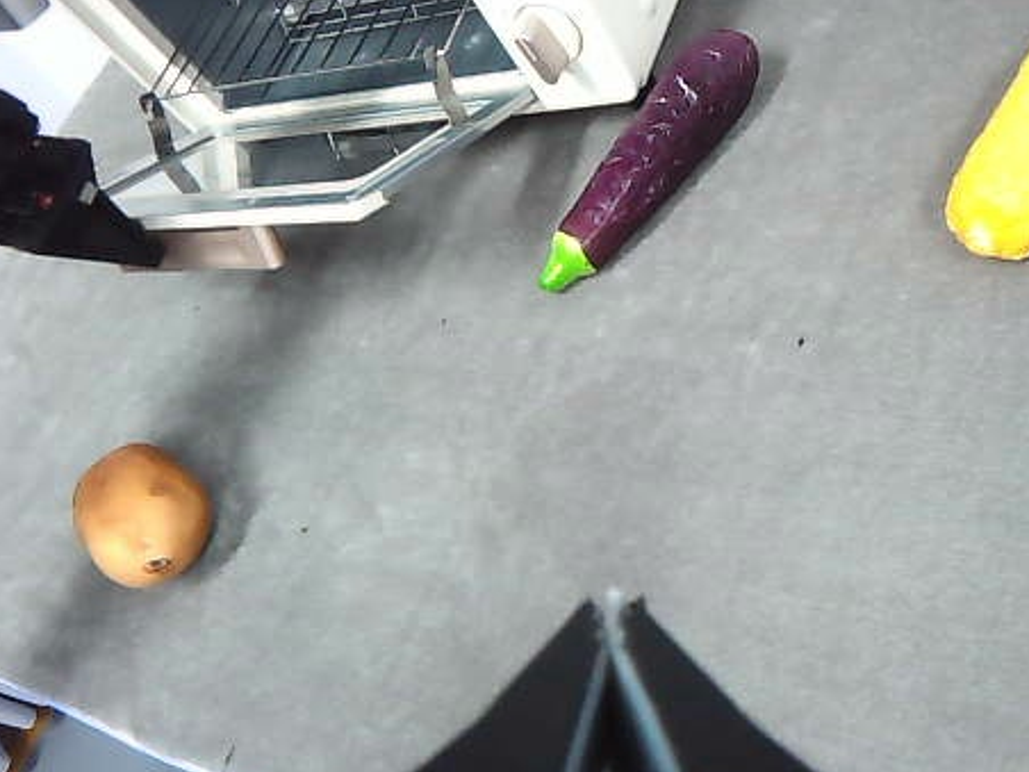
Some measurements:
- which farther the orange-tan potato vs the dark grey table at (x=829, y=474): the orange-tan potato
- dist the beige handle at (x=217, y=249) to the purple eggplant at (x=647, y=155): 23 cm
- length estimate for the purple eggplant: 17 cm
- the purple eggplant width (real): 4 cm
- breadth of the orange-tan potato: 8 cm
